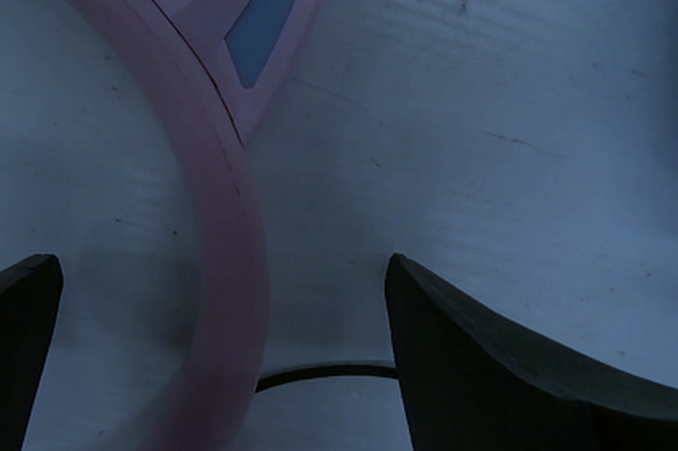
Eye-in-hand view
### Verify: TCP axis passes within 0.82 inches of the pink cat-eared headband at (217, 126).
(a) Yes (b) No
b

